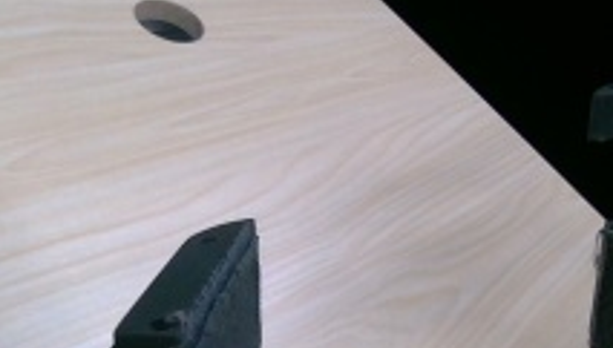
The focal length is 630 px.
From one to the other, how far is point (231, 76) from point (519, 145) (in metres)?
0.267

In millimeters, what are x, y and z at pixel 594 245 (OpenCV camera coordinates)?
(239, 59, 493)

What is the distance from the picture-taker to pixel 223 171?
390mm

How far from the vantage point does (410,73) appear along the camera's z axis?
0.565m

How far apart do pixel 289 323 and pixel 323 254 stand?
5.6 centimetres

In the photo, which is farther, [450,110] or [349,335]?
[450,110]

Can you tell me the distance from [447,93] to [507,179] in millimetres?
106

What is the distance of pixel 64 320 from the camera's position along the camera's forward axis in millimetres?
288

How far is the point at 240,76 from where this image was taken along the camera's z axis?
0.464m

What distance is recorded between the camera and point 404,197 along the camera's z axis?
44.2 centimetres

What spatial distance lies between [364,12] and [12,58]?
0.327 m

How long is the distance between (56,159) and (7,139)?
0.084ft

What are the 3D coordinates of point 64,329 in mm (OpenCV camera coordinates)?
(-107, 70, 285)

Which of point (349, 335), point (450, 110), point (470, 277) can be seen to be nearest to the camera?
point (349, 335)

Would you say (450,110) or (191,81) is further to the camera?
(450,110)

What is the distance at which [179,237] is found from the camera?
13.54 inches

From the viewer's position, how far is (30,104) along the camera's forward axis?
1.214 feet

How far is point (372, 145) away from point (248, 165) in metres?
0.109

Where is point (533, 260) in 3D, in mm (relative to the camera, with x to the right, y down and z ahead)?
(170, 64, 449)

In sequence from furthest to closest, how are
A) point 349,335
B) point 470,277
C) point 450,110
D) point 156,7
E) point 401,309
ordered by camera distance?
point 450,110, point 156,7, point 470,277, point 401,309, point 349,335

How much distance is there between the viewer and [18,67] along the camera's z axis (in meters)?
0.387

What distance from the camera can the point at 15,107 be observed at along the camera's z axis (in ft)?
1.199

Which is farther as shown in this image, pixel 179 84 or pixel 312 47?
pixel 312 47
